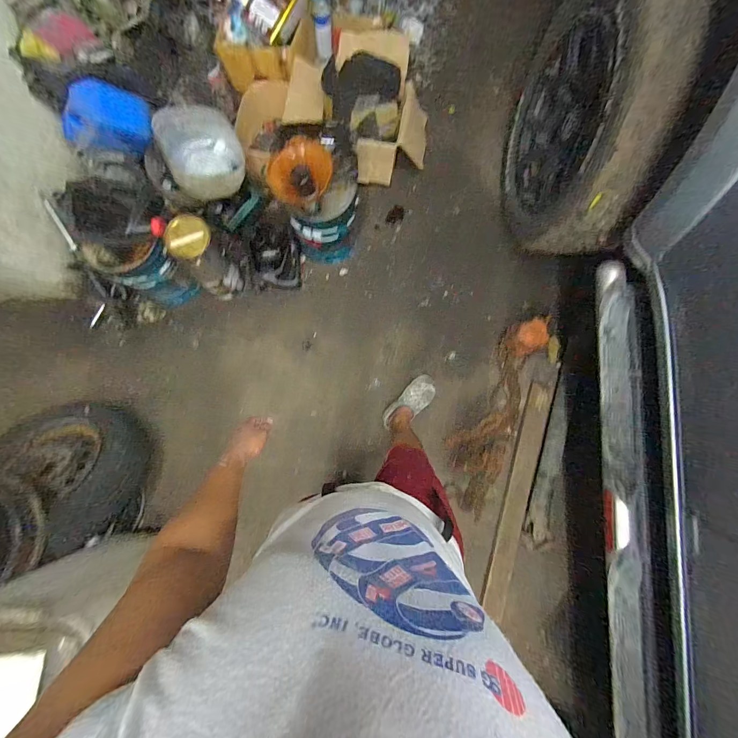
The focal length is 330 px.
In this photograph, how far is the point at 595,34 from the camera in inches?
38.29

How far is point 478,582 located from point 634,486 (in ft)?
2.391

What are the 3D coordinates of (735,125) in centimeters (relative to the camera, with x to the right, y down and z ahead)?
(67.8, -45.0, 61.6)

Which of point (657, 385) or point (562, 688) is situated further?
point (562, 688)

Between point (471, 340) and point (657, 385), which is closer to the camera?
point (657, 385)

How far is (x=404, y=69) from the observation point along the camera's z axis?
1486 mm

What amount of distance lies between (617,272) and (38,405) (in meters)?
2.031

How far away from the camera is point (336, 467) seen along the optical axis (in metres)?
1.438

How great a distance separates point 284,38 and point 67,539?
2052 millimetres

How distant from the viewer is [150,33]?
4.367 feet

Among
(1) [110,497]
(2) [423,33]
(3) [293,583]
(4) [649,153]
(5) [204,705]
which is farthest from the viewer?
(2) [423,33]

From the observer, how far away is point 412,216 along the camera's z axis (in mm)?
1614

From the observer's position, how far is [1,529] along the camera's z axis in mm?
948

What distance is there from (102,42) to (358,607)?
1.880m

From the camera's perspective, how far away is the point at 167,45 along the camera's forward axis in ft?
4.657

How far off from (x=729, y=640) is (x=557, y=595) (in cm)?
78.6

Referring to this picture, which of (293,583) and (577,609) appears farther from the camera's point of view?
(577,609)

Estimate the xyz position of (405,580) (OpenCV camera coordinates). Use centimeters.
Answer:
(3.5, 20.4, 32.0)

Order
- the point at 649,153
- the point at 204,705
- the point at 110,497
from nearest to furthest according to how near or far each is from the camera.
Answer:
the point at 204,705 → the point at 649,153 → the point at 110,497

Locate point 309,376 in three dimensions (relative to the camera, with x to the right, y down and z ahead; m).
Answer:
(-0.270, 0.035, 1.501)

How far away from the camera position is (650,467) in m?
0.944

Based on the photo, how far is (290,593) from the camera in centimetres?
25.2

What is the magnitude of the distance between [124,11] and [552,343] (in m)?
2.145
